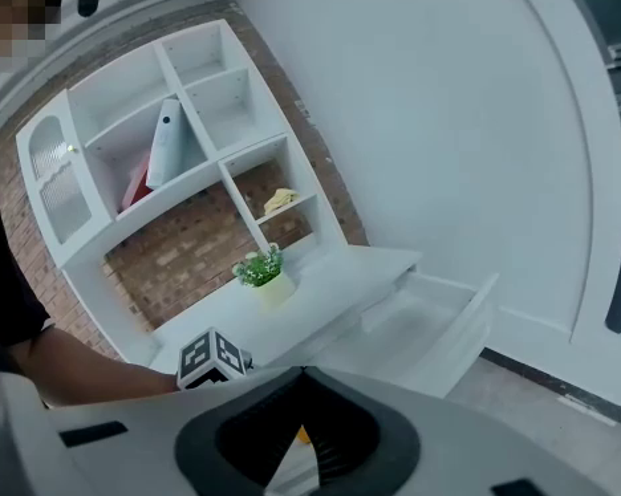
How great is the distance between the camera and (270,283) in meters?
0.60

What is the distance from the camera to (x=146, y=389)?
6.79 inches

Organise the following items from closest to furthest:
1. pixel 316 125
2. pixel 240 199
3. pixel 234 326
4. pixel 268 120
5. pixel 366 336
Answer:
pixel 366 336 < pixel 234 326 < pixel 240 199 < pixel 268 120 < pixel 316 125

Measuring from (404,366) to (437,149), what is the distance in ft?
2.13

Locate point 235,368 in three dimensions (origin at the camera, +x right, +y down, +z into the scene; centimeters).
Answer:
(-9.3, 14.7, 21.1)

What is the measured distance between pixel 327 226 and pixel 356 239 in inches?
16.68

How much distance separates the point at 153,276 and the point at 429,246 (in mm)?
1275

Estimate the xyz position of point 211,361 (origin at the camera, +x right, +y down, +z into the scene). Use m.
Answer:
(-0.109, 0.123, 0.185)

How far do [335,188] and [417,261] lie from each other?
0.75 m

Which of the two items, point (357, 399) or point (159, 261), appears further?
point (159, 261)

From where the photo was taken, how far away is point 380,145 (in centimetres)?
76.8

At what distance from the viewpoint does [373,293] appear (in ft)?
1.45

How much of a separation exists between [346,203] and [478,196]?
718 mm

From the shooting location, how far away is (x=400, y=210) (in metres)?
0.86

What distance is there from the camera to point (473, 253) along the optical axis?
0.62 meters

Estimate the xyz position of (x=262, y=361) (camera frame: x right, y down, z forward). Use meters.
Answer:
(-0.103, 0.239, 0.377)

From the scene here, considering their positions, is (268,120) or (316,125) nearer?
(268,120)

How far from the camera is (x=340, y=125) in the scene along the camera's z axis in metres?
0.89

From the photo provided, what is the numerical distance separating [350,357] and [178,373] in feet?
1.24

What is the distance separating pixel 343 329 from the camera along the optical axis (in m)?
0.51

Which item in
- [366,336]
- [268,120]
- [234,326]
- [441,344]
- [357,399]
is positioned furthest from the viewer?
[268,120]

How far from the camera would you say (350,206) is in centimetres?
117.5

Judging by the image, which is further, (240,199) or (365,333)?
(240,199)
